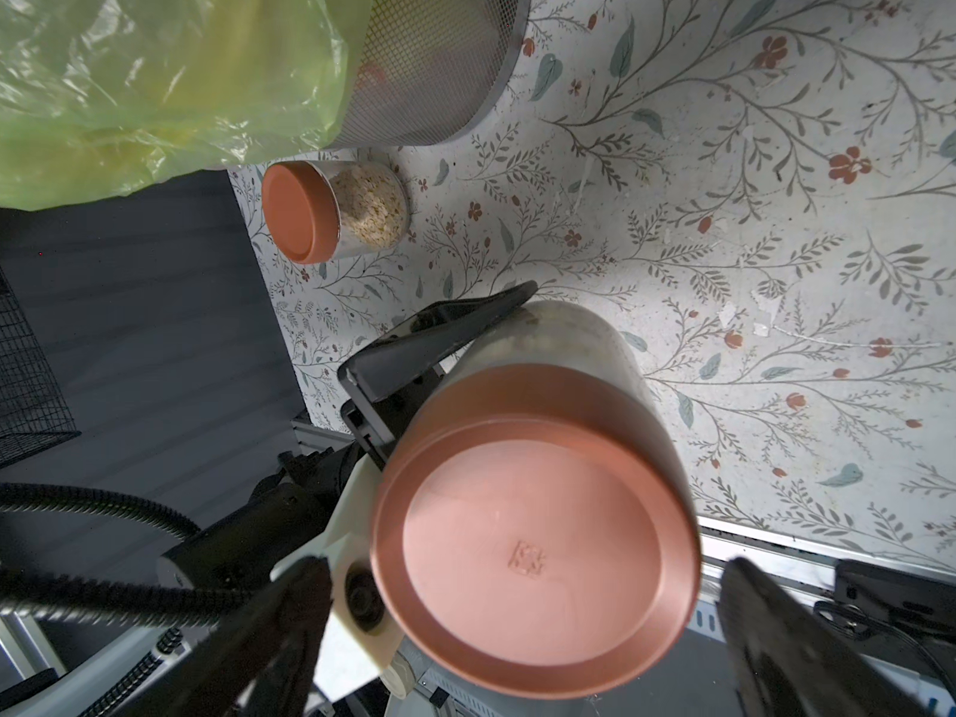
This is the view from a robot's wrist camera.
How far must you still advance to be level with the bin at (432, 69), in inches? 10 inches
I need to center on the bin at (432, 69). Shift left or right? left
